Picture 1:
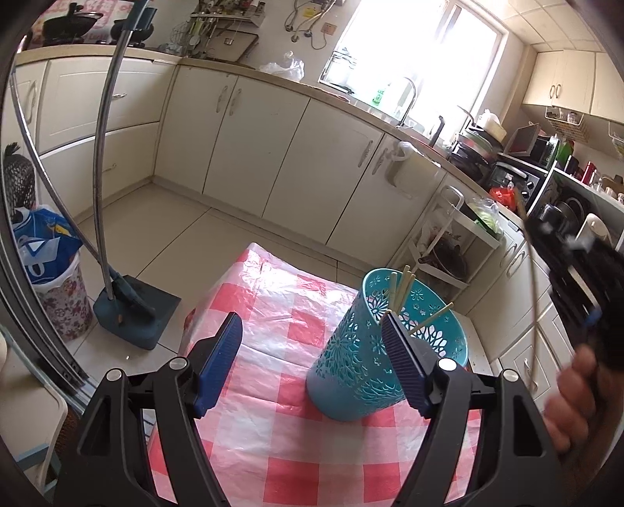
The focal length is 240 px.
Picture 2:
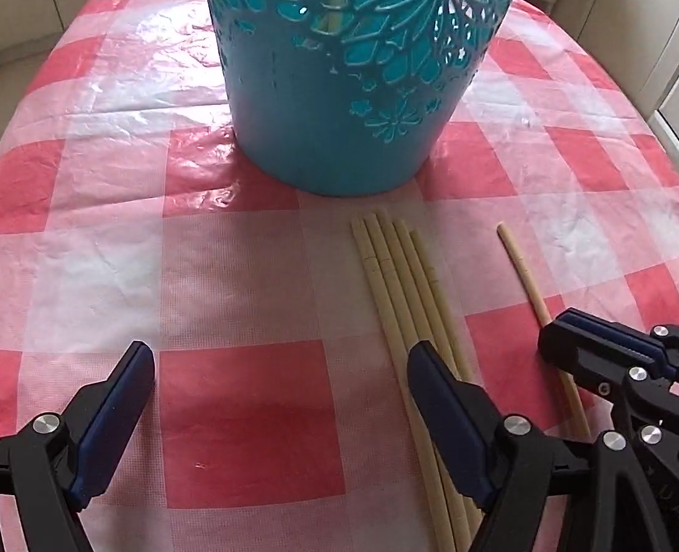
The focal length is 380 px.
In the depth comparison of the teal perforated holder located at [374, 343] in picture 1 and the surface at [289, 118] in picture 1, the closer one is the teal perforated holder located at [374, 343] in picture 1.
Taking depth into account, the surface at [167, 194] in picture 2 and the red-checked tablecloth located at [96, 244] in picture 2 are 3.7 centimeters apart.
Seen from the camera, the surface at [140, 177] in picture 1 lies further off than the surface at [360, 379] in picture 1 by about 87.1 centimeters.
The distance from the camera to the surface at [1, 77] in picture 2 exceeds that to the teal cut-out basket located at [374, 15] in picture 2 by 66.4 centimeters.
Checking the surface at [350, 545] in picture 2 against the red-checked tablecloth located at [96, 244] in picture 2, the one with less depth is the surface at [350, 545] in picture 2.
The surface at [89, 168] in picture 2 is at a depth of 14.2 centimeters.
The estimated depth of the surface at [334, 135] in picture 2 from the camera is 12.5 centimeters.
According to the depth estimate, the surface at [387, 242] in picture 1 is 125.3 centimeters from the camera.
